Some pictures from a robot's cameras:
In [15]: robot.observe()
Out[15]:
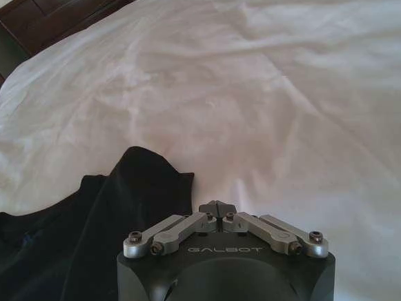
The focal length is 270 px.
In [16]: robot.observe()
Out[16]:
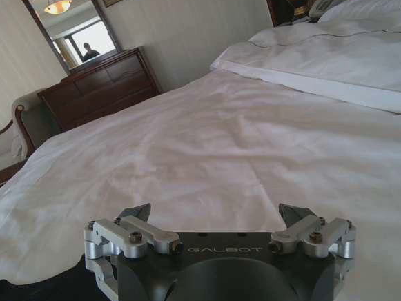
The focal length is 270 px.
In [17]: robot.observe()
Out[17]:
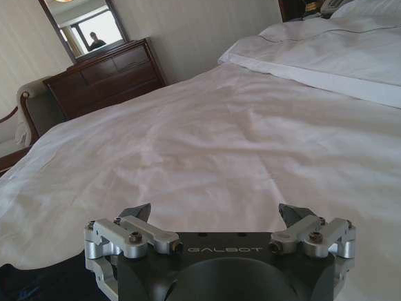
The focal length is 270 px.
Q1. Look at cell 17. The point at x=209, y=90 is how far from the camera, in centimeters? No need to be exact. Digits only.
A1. 102

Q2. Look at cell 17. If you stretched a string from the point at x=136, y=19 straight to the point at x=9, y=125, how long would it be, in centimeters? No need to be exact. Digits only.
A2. 200

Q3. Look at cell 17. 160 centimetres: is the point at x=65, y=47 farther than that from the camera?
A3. Yes

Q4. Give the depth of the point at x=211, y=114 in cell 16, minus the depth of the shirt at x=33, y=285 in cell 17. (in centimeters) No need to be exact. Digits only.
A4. 39

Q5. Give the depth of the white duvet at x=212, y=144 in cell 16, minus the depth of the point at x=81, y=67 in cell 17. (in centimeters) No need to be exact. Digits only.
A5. -212

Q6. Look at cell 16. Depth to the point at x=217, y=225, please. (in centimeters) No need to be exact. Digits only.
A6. 41

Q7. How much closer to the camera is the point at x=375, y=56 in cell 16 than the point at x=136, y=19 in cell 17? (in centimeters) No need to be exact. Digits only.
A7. 255

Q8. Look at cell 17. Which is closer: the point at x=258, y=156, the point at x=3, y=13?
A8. point at x=258, y=156

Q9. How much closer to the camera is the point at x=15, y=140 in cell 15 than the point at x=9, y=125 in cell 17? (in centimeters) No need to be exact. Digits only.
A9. 263

